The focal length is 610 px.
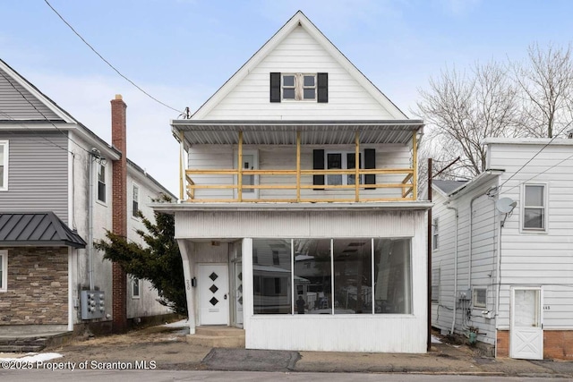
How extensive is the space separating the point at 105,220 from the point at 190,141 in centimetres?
545

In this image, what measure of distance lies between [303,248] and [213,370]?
473 cm

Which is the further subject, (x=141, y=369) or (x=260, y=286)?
(x=260, y=286)

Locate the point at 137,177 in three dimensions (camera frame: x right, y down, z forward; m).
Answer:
(-6.53, -0.59, 26.92)

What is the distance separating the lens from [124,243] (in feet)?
68.2

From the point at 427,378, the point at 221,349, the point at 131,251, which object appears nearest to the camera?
the point at 427,378

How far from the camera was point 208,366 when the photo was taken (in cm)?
1485

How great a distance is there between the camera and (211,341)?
17438mm

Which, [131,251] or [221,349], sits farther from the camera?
[131,251]

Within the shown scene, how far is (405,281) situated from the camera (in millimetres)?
17812

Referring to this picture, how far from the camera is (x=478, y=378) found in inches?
559

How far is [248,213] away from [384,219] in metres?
3.94

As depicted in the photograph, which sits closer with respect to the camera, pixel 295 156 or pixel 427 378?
pixel 427 378

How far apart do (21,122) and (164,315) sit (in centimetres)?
1462

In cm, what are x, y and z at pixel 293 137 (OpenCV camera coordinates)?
(20, -163, 1862)

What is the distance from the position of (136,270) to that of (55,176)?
13.8 feet

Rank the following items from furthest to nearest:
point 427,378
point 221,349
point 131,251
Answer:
1. point 131,251
2. point 221,349
3. point 427,378

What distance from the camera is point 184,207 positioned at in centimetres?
1739

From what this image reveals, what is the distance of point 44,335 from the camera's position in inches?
698

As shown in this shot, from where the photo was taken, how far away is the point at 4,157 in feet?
62.4

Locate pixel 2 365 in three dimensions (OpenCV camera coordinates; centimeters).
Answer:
(-670, 412, 1449)

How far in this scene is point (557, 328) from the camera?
1730 cm

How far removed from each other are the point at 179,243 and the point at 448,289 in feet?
34.0
